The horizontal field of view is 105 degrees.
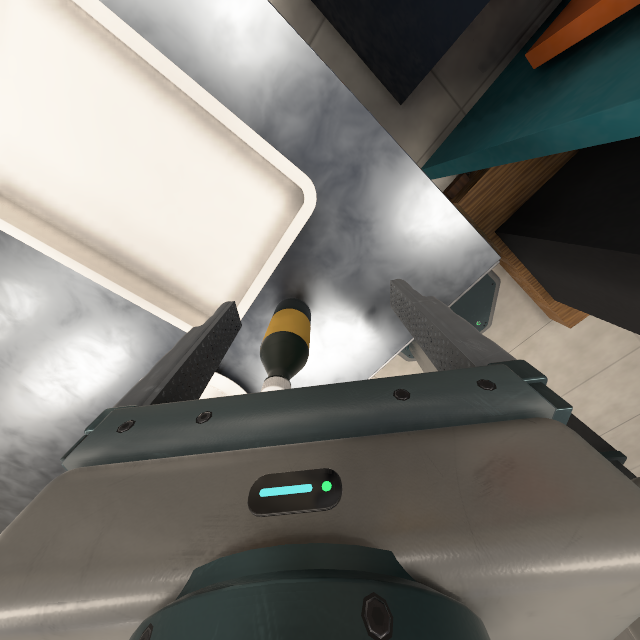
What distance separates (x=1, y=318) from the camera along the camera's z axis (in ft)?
1.510

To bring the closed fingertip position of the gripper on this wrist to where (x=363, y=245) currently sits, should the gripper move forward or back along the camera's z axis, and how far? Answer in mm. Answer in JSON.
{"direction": "forward", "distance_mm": 202}

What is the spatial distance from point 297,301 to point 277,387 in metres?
0.204

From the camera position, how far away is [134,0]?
0.944ft

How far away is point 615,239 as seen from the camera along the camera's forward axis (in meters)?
0.661

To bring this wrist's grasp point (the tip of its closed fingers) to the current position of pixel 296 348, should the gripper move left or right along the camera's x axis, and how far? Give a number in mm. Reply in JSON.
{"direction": "left", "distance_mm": 25}

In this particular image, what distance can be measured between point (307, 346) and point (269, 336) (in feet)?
0.174

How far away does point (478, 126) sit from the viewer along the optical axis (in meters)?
0.777

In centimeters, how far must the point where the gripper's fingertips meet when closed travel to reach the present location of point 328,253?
23.0

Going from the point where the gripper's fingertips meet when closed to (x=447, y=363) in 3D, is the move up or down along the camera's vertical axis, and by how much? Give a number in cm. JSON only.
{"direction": "down", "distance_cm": 3.5}

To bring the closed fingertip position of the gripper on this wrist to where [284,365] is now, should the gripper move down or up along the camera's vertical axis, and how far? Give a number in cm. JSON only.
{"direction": "down", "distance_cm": 6.8}

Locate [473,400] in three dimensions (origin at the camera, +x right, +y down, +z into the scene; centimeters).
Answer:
(4.1, 2.2, 6.6)

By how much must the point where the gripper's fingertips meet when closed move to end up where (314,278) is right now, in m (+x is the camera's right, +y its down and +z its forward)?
(-0.004, -0.059, 0.225)

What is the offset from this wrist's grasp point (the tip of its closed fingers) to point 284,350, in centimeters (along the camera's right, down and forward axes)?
(-3.9, 5.2, 9.9)

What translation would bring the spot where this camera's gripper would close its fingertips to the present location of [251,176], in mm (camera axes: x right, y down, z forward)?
(-95, -197, 153)

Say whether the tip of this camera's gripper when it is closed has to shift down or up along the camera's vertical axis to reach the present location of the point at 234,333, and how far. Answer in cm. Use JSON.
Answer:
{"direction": "down", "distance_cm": 2.5}

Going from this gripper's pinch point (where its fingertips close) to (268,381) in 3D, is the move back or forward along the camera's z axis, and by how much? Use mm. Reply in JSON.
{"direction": "forward", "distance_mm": 57}

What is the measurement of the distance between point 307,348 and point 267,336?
2.22 inches

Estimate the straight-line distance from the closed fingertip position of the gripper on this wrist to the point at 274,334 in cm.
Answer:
13.3

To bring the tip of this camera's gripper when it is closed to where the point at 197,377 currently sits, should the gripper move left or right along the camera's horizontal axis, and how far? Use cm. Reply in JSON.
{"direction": "left", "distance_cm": 6.2}
